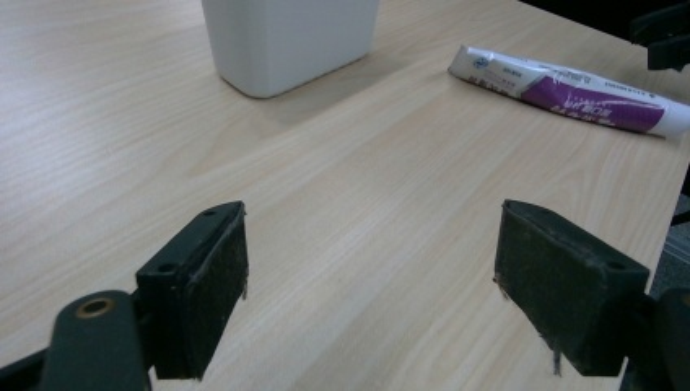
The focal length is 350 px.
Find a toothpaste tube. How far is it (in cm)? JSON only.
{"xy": [563, 90], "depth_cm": 29.9}
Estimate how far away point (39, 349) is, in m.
0.146
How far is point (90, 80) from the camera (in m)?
0.271
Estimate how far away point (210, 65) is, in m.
0.304
